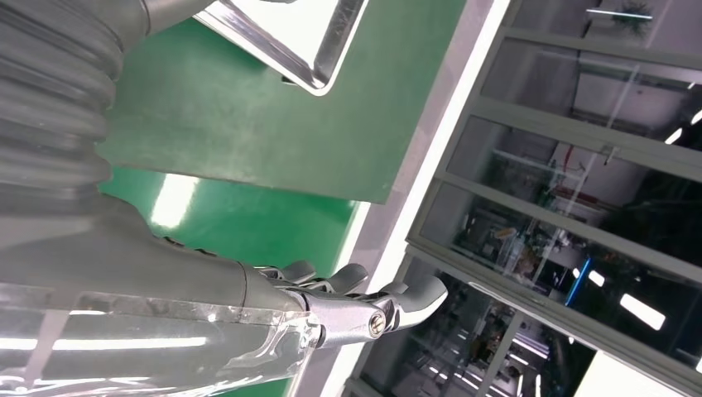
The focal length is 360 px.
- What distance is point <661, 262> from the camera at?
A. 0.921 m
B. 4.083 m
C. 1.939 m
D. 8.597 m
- C
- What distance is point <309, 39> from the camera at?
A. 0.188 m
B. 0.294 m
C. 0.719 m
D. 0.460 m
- B
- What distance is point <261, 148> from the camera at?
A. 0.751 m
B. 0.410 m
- B
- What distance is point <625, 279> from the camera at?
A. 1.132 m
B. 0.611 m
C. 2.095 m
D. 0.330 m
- C
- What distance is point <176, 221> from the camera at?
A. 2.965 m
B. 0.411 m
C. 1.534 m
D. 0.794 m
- B
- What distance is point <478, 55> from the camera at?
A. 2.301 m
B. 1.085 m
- A
